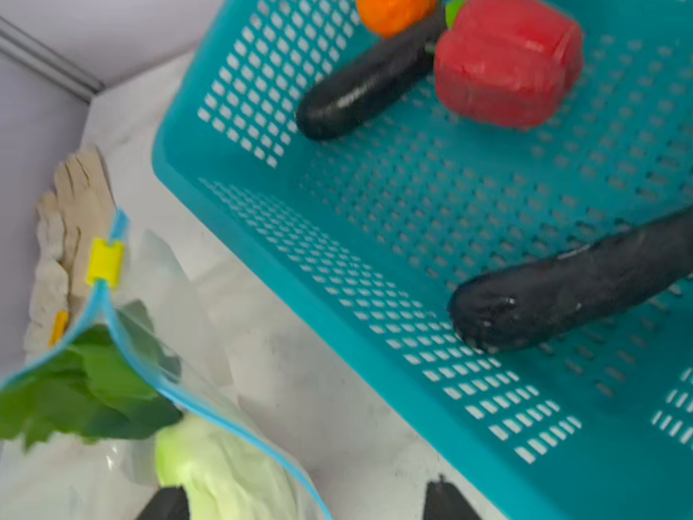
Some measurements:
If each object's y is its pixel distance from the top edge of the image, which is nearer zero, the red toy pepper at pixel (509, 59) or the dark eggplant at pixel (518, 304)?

The red toy pepper

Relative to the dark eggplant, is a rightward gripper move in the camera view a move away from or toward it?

Toward

